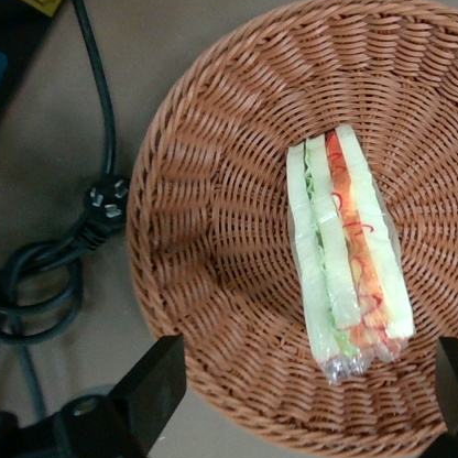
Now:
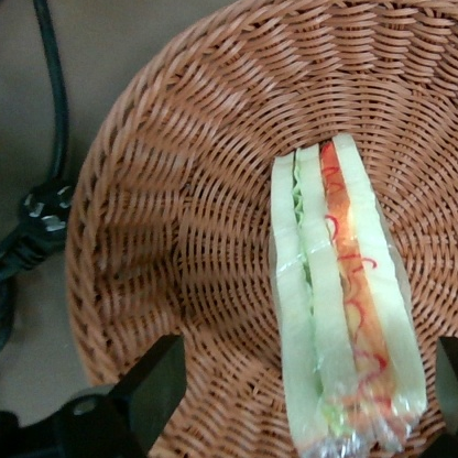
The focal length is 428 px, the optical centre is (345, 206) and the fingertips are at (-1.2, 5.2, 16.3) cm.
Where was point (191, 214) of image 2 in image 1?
[221, 198]
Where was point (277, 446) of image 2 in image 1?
[303, 385]
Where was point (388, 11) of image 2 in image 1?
[376, 20]
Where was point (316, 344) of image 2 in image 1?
[328, 289]
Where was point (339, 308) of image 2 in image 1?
[345, 262]
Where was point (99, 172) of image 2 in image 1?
[148, 167]
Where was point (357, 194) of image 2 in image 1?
[356, 174]
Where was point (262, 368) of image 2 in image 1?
[287, 323]
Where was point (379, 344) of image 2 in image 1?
[376, 287]
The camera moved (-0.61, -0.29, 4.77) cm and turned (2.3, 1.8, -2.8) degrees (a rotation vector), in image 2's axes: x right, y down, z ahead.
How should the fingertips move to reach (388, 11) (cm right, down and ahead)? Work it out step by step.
In image 1: (376, 20)
Lens distortion: small
Corrected for the turn = (376, 20) rotated by (-2.3, -1.8, 2.8) degrees = (371, 42)
Disparity in y = 42 - 11 = 31 px
Pixels from centre = 42 - 206 = -164 px
Depth = (focal length · move down - pixels from centre · move ahead) / disparity = (428 · (-0.29) - (-164) · 4.77) / 31 = (-124.12 - (-782.28)) / 31 = 658.16 / 31 = 21.2 cm
Right of the camera = (x - centre x) · depth / focal length = (388 - 345) · 21.2 / 428 = 2.1 cm
Down from the camera = (y - centre y) · depth / focal length = (11 - 206) · 21.2 / 428 = -9.7 cm
From the fingertips = (right, down, depth) - fingertips = (2.1, -9.7, 21.2) - (-1.2, 5.2, 16.3) = (3.3, -14.9, 4.9) cm
Between the fingers? no
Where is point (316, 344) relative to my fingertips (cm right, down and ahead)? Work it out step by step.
In image 1: (328, 289)
Lens distortion: small
Corrected for the turn = (328, 289) rotated by (-2.3, -1.8, 2.8) degrees = (310, 306)
Disparity in y = 306 - 344 = -38 px
Pixels from centre = 306 - 206 = 100 px
Depth = (focal length · move down - pixels from centre · move ahead) / disparity = (428 · (-0.29) - 100 · 4.77) / (-38) = (-124.12 - 477) / (-38) = -601.12 / (-38) = 15.8 cm
Right of the camera = (x - centre x) · depth / focal length = (316 - 345) · 15.8 / 428 = -1.1 cm
Down from the camera = (y - centre y) · depth / focal length = (344 - 206) · 15.8 / 428 = 5.1 cm
From the fingertips = (right, down, depth) - fingertips = (-1.1, 5.1, 15.8) - (-1.2, 5.2, 16.3) = (0.1, -0.1, -0.5) cm
Between the fingers? yes
